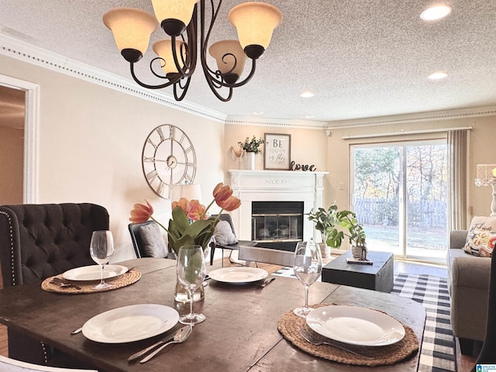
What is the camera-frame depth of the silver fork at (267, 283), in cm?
136.8
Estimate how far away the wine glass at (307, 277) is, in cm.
103.9
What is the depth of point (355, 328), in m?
0.923
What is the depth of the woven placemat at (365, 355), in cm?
80.4
